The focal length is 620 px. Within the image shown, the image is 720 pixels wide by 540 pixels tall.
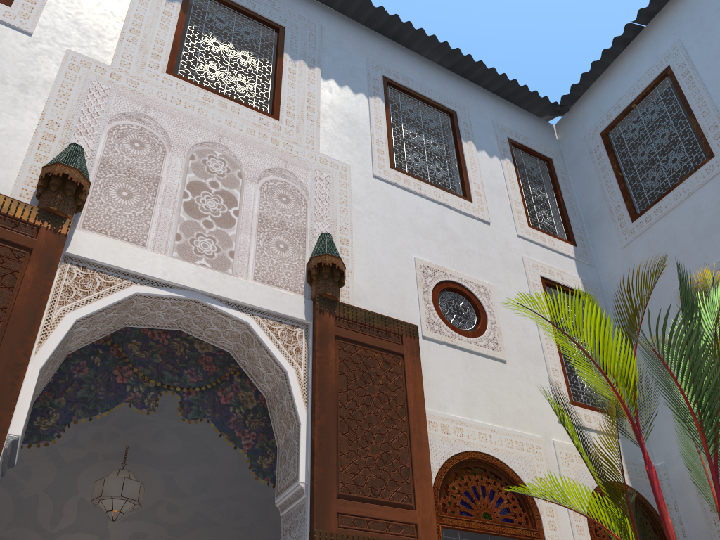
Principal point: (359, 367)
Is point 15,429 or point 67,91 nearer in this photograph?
point 15,429

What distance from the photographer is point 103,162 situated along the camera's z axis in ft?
9.12

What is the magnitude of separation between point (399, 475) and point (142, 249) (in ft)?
4.82

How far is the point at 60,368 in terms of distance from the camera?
2521 millimetres

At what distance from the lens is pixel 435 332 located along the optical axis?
3.30 metres

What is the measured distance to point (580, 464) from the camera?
3.35 meters

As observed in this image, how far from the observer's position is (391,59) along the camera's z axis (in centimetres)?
455

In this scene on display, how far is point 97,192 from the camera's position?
2.68 meters

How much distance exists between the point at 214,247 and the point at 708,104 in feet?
10.9

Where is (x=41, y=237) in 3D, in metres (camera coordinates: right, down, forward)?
(-1.22, -0.50, 2.37)

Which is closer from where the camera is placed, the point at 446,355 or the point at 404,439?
the point at 404,439

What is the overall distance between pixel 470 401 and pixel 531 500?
572mm

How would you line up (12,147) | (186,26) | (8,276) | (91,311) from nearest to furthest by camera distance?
(8,276) → (91,311) → (12,147) → (186,26)

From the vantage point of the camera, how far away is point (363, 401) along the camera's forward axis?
2760mm

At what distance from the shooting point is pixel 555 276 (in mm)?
4170

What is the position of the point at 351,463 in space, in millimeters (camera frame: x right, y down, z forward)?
(-34, 402, 2567)

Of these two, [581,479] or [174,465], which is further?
[174,465]

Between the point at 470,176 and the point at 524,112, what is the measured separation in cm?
143

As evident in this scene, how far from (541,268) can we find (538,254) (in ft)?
0.45

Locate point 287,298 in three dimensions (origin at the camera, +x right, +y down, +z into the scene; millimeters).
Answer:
(-342, -324, 2898)

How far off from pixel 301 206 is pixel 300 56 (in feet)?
4.39

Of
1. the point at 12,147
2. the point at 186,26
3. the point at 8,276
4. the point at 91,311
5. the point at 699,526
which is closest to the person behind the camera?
the point at 8,276

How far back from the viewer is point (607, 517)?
7.48 ft
